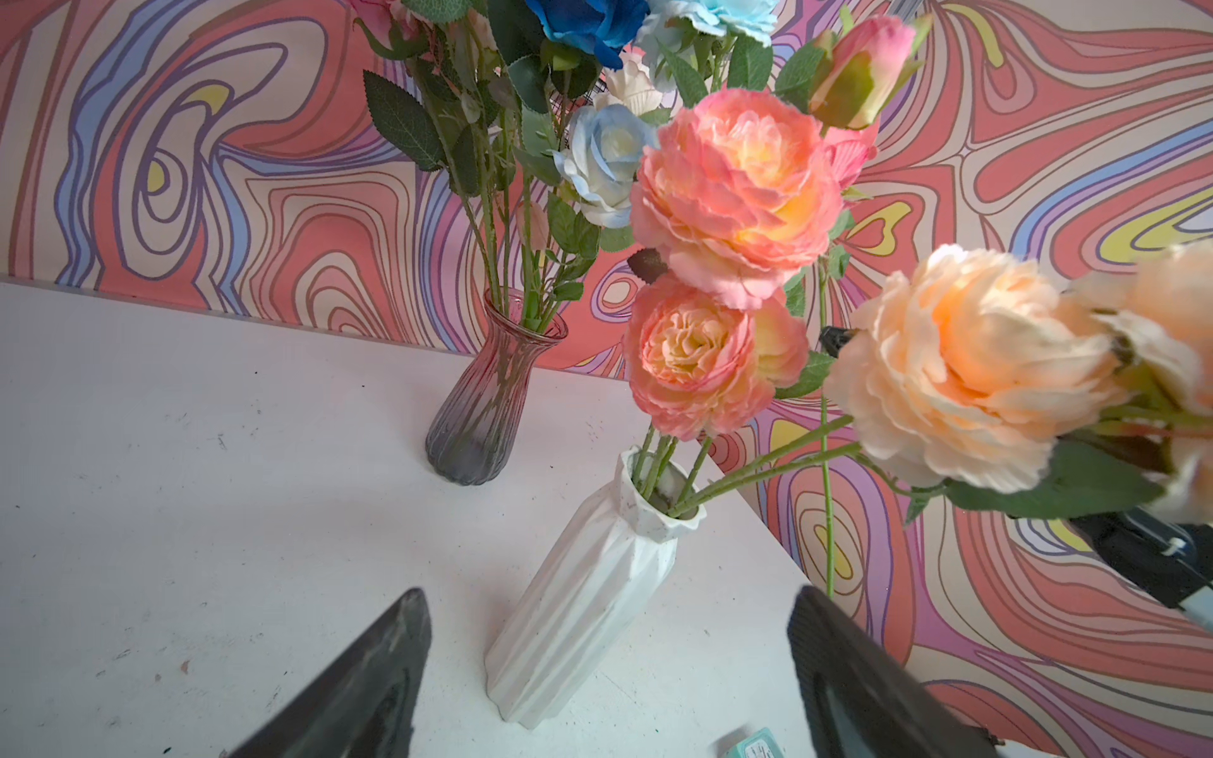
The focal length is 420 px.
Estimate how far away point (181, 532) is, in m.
0.34
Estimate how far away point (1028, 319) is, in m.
0.12
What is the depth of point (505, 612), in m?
0.42
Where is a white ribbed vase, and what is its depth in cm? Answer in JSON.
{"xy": [592, 611], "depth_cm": 29.9}
